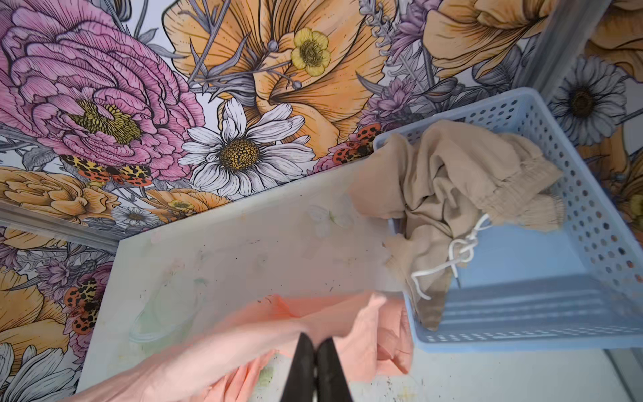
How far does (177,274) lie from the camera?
0.617 metres

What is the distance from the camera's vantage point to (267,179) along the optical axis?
0.587 meters

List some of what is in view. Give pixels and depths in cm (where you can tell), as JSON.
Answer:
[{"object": "light blue perforated basket", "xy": [591, 223]}, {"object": "beige-tan garment", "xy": [452, 188], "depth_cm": 33.9}]

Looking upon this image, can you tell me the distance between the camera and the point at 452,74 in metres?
0.383

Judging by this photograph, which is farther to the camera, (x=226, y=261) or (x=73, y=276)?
(x=73, y=276)

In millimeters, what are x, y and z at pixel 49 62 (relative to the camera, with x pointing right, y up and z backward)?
(-369, 196, -314)

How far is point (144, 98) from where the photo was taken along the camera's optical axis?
369 mm

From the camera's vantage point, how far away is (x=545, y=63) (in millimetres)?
359

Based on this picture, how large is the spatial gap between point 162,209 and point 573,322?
0.892 m

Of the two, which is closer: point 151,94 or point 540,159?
point 540,159

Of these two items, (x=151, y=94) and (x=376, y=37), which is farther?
(x=151, y=94)

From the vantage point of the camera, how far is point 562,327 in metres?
0.295

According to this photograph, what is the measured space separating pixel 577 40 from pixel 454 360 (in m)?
0.461

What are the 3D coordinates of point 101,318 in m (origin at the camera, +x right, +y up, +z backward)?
(-0.643, -0.297, -0.673)

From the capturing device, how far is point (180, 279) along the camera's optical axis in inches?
23.84

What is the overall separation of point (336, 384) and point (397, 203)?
0.323 meters

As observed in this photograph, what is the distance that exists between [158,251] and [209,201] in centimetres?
22.2

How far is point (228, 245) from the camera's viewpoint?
584 mm
